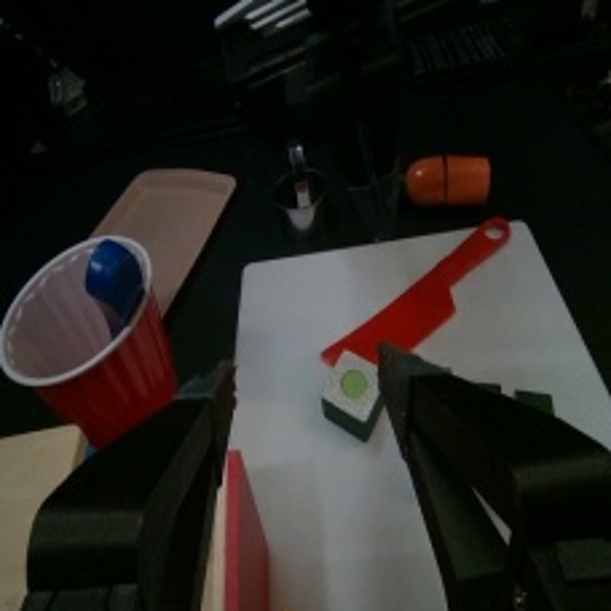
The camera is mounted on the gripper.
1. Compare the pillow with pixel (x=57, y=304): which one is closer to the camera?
I can't tell, because I don't see any pillow.
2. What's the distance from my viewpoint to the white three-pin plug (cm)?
This photo doesn't show any white three-pin plug.
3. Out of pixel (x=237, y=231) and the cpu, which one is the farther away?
I can't spot any cpu.
4. Point to the red knife.
(x=432, y=296)
